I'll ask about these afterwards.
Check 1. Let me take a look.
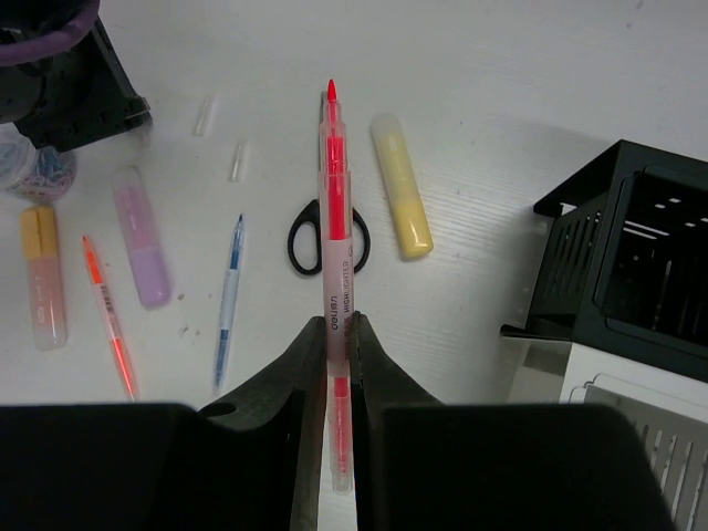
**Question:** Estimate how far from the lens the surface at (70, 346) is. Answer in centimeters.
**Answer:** 35.4

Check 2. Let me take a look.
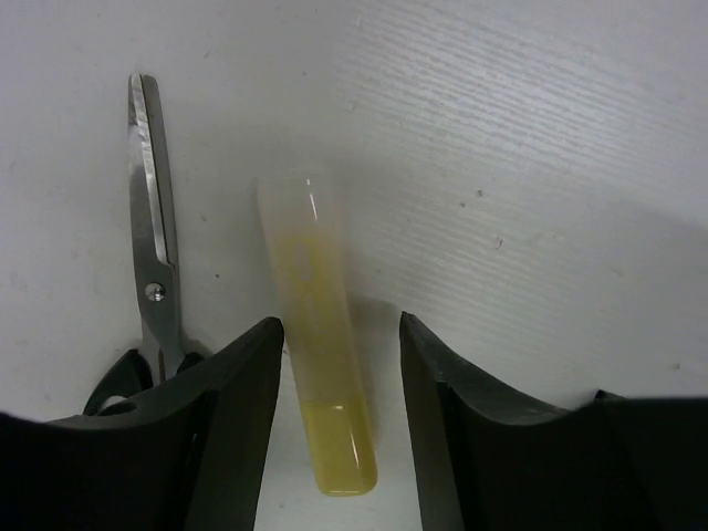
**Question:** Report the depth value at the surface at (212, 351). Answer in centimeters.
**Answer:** 16.4

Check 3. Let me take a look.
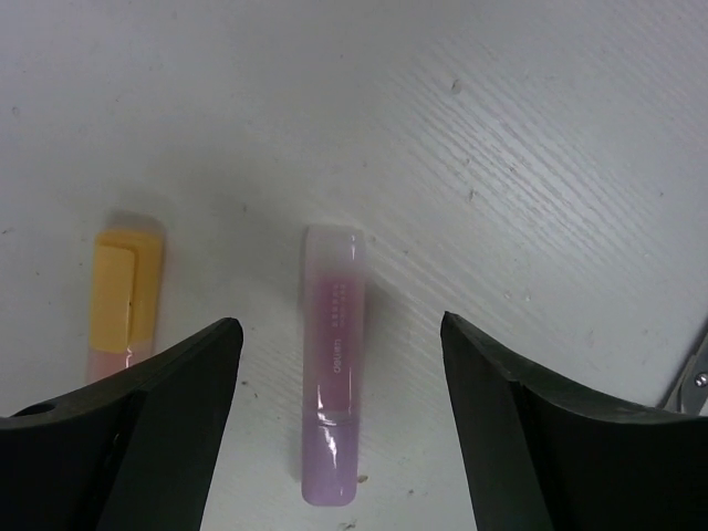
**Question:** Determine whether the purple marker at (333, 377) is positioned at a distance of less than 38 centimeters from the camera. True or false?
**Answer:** True

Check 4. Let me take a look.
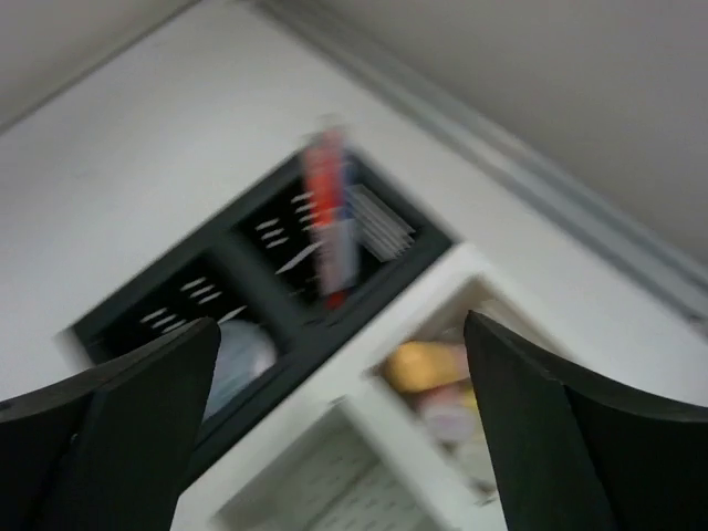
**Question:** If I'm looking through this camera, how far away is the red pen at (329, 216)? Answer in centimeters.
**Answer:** 26.1

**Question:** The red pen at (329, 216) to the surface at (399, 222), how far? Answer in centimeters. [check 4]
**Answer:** 4.3

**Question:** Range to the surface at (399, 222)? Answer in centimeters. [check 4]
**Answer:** 24.8

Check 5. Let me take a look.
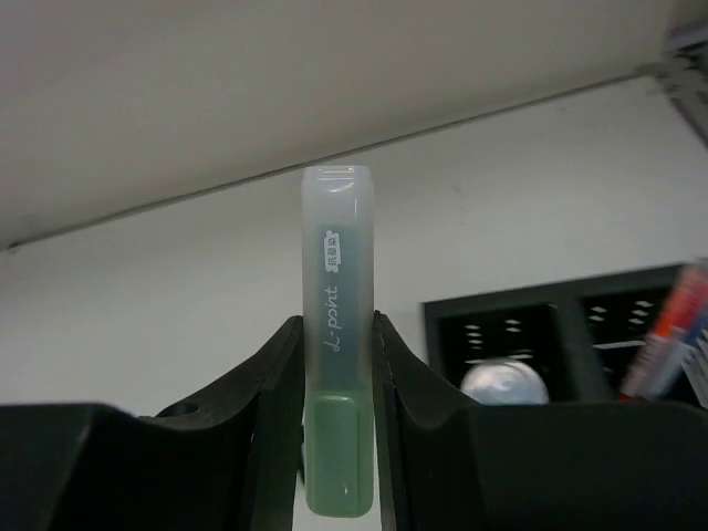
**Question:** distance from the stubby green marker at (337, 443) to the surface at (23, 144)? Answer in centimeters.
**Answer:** 73.7

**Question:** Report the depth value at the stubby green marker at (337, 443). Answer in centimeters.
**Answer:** 14.1

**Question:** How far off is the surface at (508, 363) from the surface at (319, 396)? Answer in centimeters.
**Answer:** 22.0

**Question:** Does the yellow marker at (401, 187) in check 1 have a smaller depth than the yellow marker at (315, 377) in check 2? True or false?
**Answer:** False

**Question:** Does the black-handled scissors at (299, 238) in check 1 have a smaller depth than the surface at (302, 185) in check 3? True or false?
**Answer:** False

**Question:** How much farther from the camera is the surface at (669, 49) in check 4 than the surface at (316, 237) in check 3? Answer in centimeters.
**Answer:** 13.4

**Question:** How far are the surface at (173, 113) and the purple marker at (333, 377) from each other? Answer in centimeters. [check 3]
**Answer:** 11.9

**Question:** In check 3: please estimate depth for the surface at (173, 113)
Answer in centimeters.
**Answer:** 16.1

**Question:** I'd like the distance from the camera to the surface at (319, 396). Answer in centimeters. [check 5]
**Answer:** 13.9

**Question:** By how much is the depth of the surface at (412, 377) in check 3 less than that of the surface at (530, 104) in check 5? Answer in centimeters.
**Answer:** 39.0

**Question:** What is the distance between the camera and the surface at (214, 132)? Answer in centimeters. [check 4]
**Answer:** 44.0

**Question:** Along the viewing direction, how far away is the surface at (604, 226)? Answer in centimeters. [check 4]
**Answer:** 38.9

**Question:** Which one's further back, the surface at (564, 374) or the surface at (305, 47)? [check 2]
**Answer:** surface at (564, 374)

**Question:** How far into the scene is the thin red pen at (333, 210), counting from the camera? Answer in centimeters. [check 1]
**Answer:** 12.8

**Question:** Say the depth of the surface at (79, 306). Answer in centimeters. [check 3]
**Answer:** 17.6

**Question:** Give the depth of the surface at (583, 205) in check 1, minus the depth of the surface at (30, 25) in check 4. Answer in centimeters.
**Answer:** -16.1

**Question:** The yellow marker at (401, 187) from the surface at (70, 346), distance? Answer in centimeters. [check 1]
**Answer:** 29.8

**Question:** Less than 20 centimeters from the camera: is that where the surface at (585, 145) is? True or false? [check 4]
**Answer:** False

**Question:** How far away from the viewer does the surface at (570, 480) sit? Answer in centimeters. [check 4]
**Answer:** 7.9

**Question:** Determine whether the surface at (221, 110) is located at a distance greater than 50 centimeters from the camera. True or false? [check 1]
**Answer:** False

